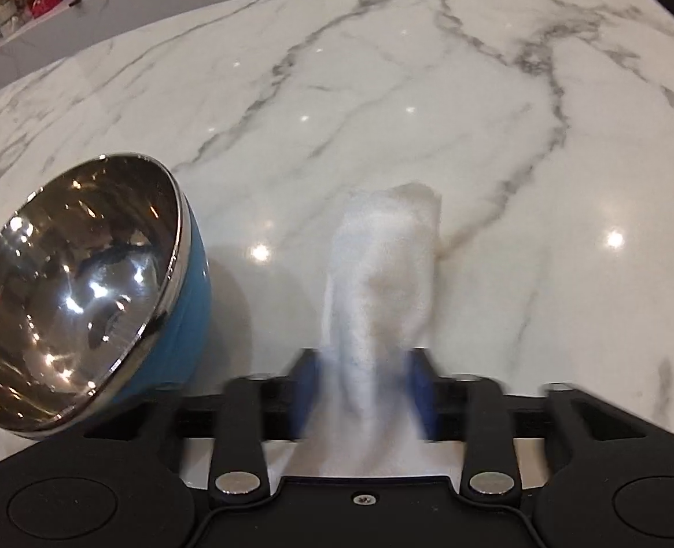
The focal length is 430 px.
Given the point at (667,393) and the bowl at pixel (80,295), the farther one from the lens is the bowl at pixel (80,295).
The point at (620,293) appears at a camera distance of 16.5 centimeters.
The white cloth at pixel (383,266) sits 14.3 centimeters from the camera.
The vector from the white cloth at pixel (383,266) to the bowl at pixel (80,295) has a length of 15.0 centimeters.
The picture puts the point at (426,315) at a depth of 14.9 centimeters.
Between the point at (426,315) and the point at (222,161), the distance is 17.6 centimeters.
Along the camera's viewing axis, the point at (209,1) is 121.0 centimeters out.
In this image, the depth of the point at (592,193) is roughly 19.6 centimeters.
